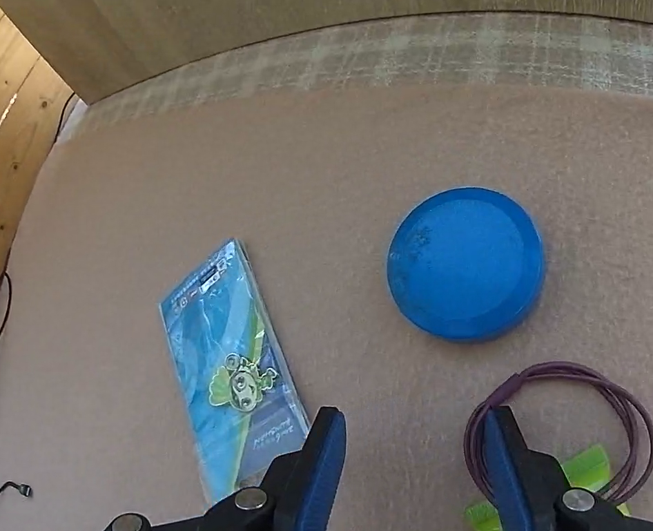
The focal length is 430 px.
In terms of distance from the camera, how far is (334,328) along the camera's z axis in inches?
6.03

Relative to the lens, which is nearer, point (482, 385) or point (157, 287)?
point (482, 385)

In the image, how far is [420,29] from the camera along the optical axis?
0.188 metres

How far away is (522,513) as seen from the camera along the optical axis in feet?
0.210

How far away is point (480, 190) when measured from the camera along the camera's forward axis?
12.7 cm

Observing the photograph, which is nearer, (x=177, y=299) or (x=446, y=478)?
(x=446, y=478)

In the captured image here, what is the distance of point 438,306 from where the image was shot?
0.403 ft

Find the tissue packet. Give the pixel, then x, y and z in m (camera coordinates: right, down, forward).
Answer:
[232,369], at (-0.038, 0.040, 0.164)

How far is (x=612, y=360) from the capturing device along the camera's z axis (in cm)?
10.0

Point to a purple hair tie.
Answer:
(563, 431)

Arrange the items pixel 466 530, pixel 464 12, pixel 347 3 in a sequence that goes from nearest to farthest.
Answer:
pixel 466 530 → pixel 464 12 → pixel 347 3

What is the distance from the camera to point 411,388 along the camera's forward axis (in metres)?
0.131

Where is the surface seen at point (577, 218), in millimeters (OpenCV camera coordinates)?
(79, -17, 120)

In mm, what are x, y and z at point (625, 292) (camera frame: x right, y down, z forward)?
(88, 6, 104)

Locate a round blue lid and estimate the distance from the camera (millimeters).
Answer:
[466,265], 122 millimeters

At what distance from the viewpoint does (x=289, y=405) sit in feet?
0.475

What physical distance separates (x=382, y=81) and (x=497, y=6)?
0.223 ft

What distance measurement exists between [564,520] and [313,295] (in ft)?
0.392

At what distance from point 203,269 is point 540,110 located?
0.514 ft

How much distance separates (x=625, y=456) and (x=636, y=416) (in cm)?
1.2
